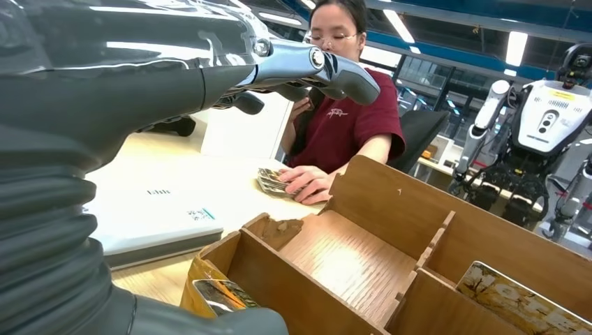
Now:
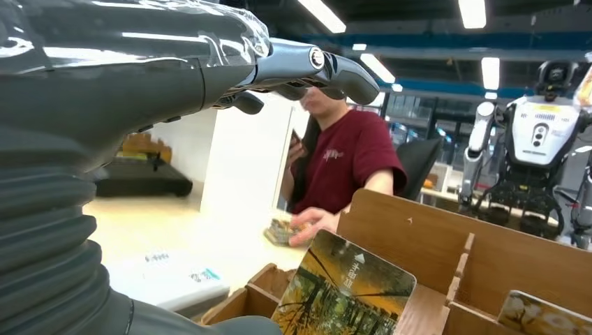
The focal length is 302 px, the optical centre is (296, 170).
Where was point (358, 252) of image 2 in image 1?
moved
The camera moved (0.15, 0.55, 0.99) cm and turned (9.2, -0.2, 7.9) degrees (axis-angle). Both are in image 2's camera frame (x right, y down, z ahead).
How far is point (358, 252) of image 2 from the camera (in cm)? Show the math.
Match in image 1: it moved, so can't triangulate
Depth by eye ≈ 15.5 cm
